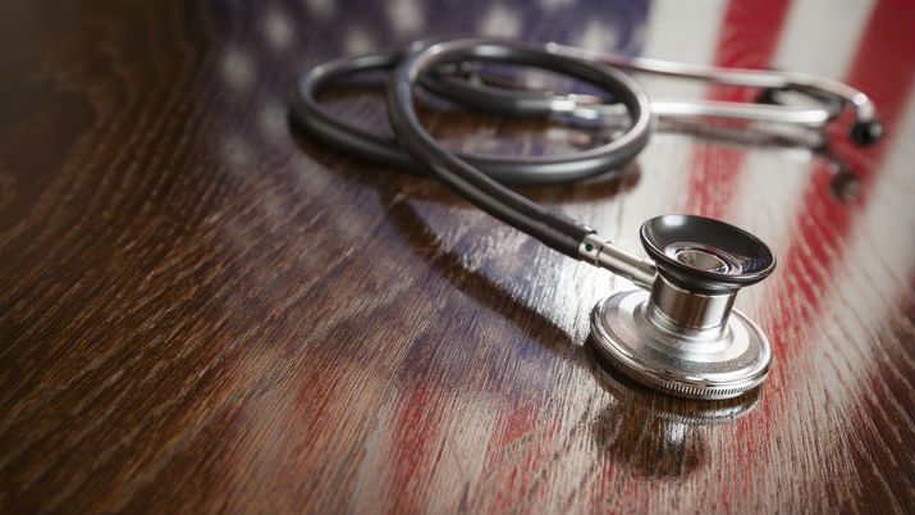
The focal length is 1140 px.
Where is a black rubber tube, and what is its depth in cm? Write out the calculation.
Pixel: (484, 163)
Edges: (289, 104), (630, 158)
Span in the image = √((630 − 289)² + (158 − 104)²) = 345 px
Actual span ≈ 12.1 cm
Depth = focal length × actual span ÷ span in the image = 1140 × 12.1 ÷ 345 = 40.0 cm
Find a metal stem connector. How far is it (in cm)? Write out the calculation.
Pixel: (617, 260)
Edges: (581, 242), (653, 278)
Span in the image = √((653 − 581)² + (278 − 242)²) = 80 px
Actual span ≈ 2.2 cm
Depth = focal length × actual span ÷ span in the image = 1140 × 2.2 ÷ 80 = 31.4 cm
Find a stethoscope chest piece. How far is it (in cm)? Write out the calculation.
Pixel: (689, 313)
Edges: (666, 391), (717, 220)
Span in the image = √((717 − 666)² + (391 − 220)²) = 178 px
Actual span ≈ 4.7 cm
Depth = focal length × actual span ÷ span in the image = 1140 × 4.7 ÷ 178 = 30.1 cm
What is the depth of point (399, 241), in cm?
35.2
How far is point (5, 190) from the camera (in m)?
0.353
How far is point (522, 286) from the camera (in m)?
0.332
